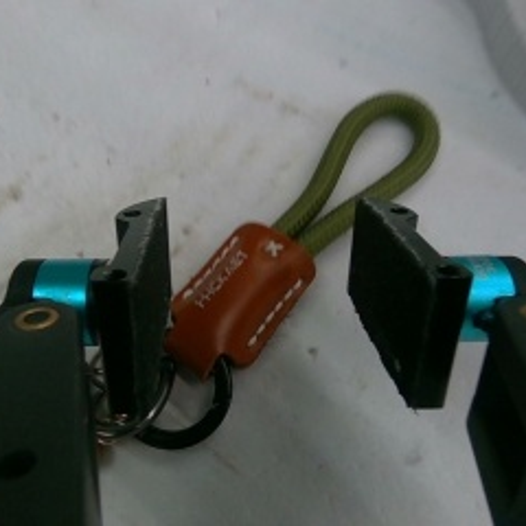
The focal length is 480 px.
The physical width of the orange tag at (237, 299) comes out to 2.2 cm.
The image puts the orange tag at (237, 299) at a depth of 11.0 cm.
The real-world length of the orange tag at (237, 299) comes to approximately 3.9 cm.
